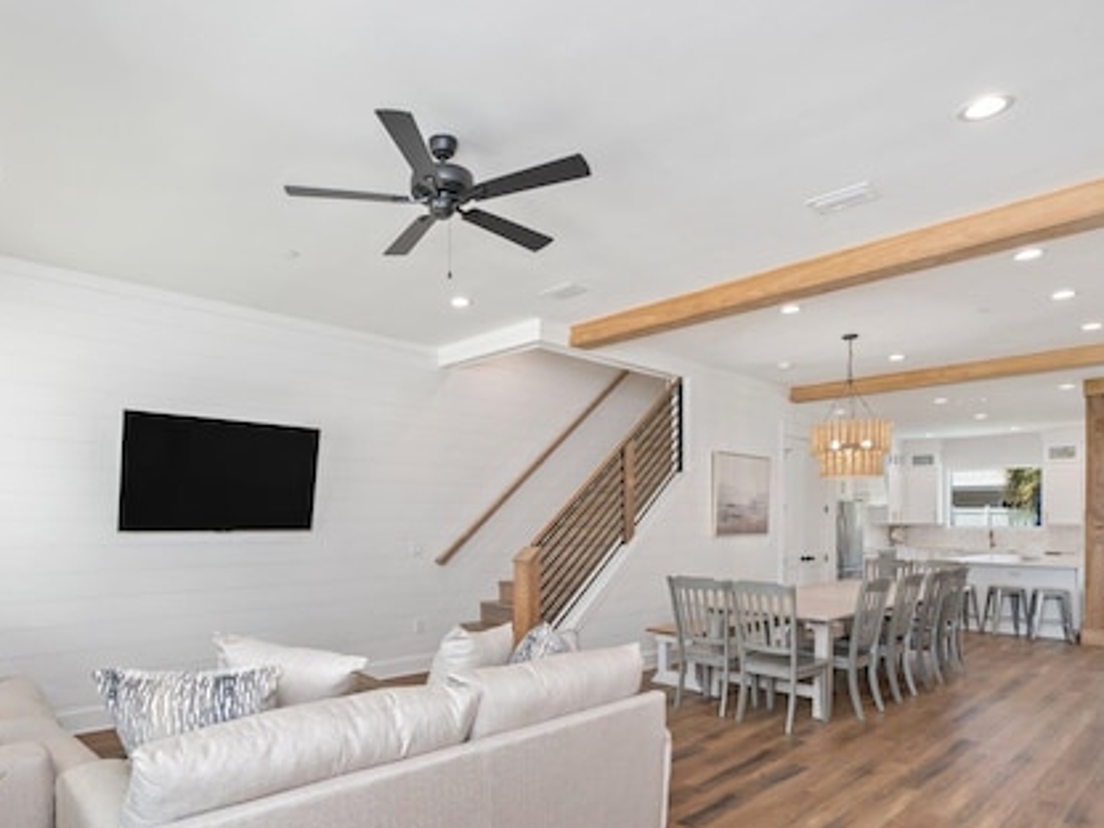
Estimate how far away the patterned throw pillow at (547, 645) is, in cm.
298.7
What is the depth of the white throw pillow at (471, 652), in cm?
276.6
